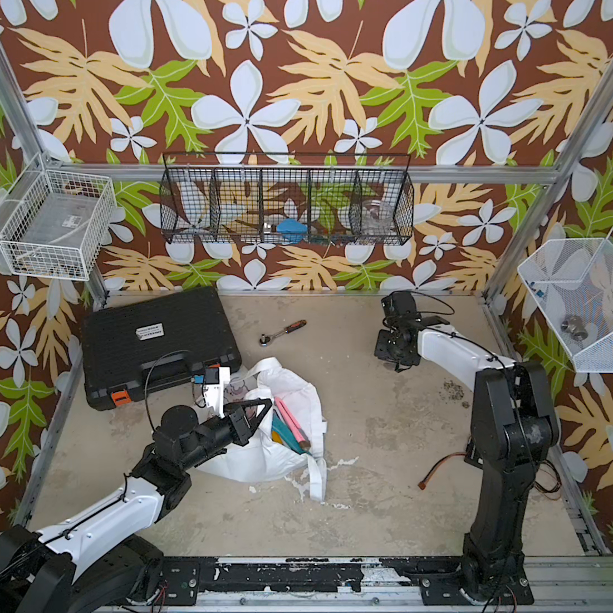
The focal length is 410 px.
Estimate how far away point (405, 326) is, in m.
0.76
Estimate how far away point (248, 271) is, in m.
1.22
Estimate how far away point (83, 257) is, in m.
0.78
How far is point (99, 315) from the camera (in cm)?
111.5
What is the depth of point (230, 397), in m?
0.98
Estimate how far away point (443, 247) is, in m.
1.15
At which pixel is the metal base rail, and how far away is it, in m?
(217, 582), 0.767 m
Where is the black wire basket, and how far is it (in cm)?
(219, 207), 100.7 cm
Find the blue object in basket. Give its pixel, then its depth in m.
(293, 230), 0.961 m
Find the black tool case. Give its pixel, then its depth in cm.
(131, 349), 99.6 cm
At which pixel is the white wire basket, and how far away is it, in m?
(55, 222), 0.865 m
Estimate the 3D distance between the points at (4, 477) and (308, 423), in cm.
64.0
